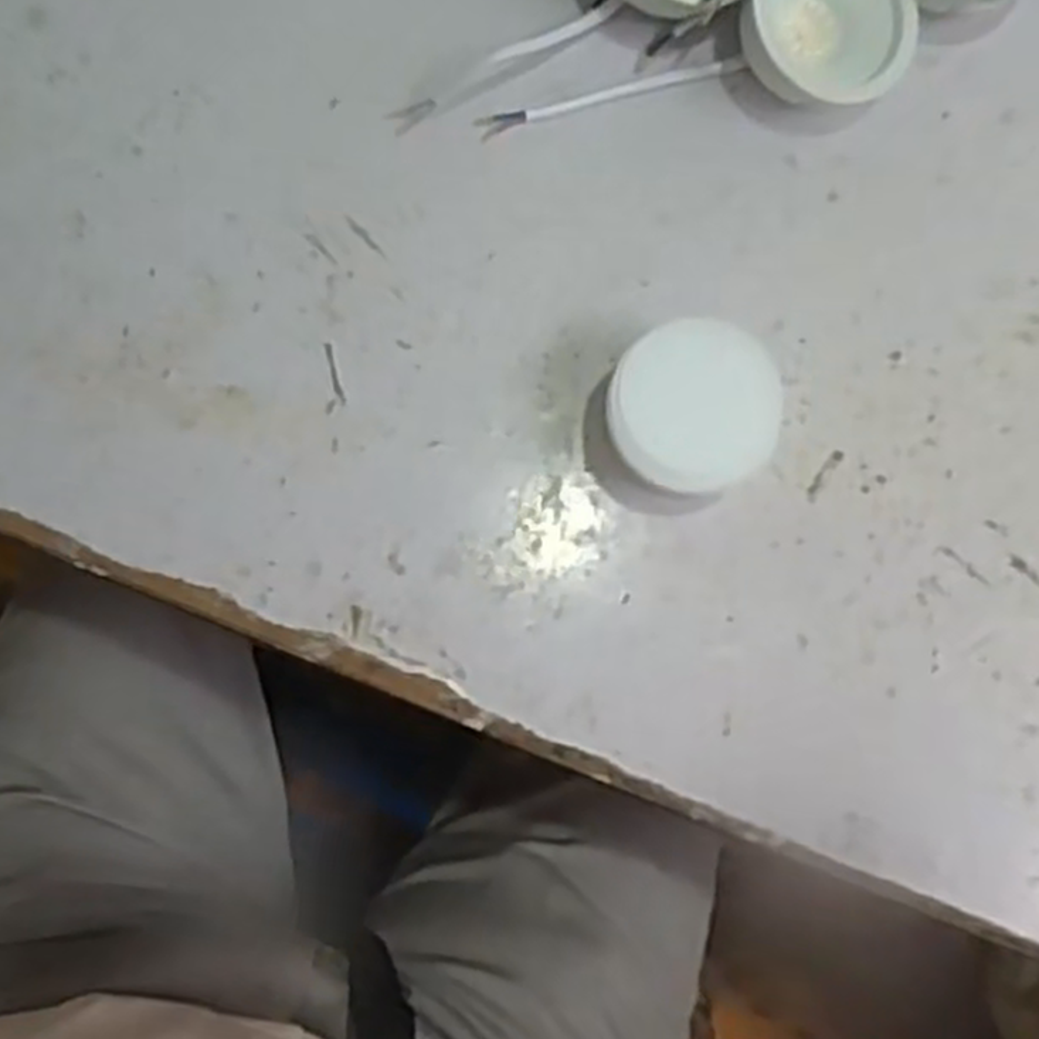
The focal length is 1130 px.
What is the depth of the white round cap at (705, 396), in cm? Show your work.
Edges: (698, 317), (698, 498)
True size ~ 6.9 cm
Size in the image = 498 - 317 = 181 px
Distance from the camera = focal length * true size / size in the image = 1130 * 6.9 / 181 = 43.1 cm
